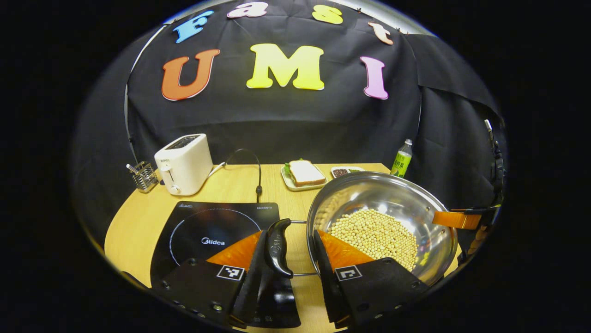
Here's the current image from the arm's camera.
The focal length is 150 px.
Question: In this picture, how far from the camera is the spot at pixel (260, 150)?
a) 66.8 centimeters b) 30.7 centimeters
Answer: a

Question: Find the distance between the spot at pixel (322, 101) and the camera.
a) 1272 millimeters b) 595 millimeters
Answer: b

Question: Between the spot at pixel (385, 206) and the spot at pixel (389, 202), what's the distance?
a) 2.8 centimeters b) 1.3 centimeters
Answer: b

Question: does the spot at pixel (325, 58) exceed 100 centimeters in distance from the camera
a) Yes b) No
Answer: b

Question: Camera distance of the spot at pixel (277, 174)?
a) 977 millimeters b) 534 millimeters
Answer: b

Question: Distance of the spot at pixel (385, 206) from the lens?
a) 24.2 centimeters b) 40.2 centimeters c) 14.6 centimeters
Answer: a

